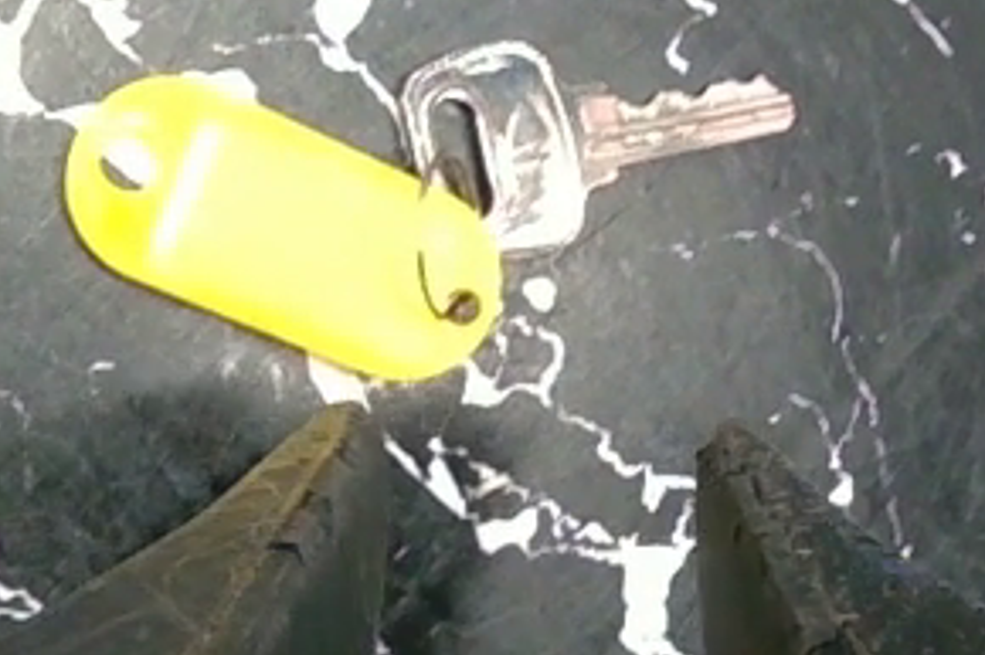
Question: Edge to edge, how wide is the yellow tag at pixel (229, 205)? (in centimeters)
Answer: About 2.1 centimeters, judging by the image.

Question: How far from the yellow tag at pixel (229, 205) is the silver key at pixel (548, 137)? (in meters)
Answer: That's roughly 0.041 meters.

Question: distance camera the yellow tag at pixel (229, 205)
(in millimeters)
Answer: Around 155 millimeters.

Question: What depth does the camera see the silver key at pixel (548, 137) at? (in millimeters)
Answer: That's 176 millimeters.

